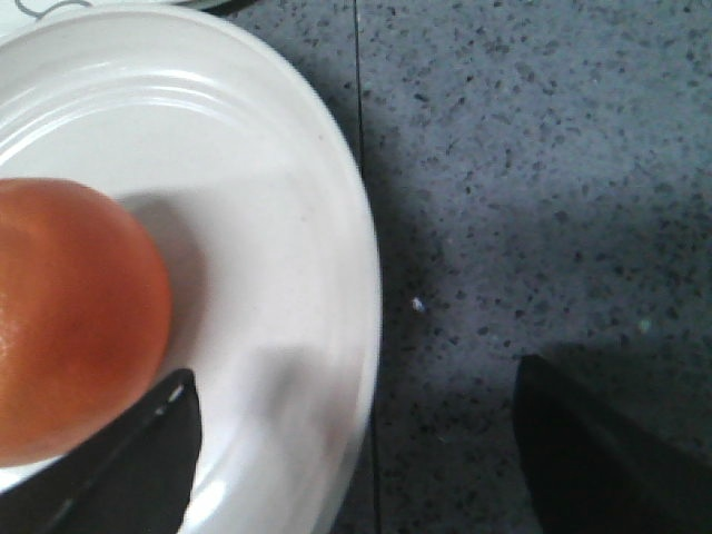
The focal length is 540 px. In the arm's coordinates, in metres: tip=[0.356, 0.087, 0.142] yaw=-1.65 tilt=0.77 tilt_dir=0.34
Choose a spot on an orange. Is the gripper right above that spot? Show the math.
Orange: pixel (85, 289)
Going straight down, the gripper lands at: (362, 403)
Offset right in the picture ≈ -0.051 m
Offset up in the picture ≈ 0.025 m
Picture right, in the arm's axes = (cos(yaw), sin(yaw)) = (cos(-1.65), sin(-1.65)) = (-0.079, -0.997)
Picture up, in the arm's axes = (-sin(yaw), cos(yaw)) = (0.997, -0.079)
Move = offset right × picture right + offset up × picture up = -0.051 × (-0.079, -0.997) + 0.025 × (0.997, -0.079) = (0.029, 0.049) m
Target = tip + move = (0.356, 0.087) + (0.029, 0.049) = (0.385, 0.136) m
Length of the move = √(0.029² + 0.049²) = 0.057 m
Lined up (within 0.02 m)? 0.057 ≥ 0.02, so no
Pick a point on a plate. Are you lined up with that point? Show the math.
Plate: pixel (159, 106)
Going straight down, the gripper lands at: (362, 403)
Offset right in the picture ≈ -0.070 m
Offset up in the picture ≈ 0.097 m
Picture right, in the arm's axes = (cos(yaw), sin(yaw)) = (cos(-1.65), sin(-1.65)) = (-0.079, -0.997)
Picture up, in the arm's axes = (-sin(yaw), cos(yaw)) = (0.997, -0.079)
Move = offset right × picture right + offset up × picture up = -0.070 × (-0.079, -0.997) + 0.097 × (0.997, -0.079) = (0.102, 0.062) m
Target = tip + move = (0.356, 0.087) + (0.102, 0.062) = (0.458, 0.149) m
Length of the move = √(0.102² + 0.062²) = 0.119 m
Lined up (within 0.02 m)? 0.119 ≥ 0.02, so no
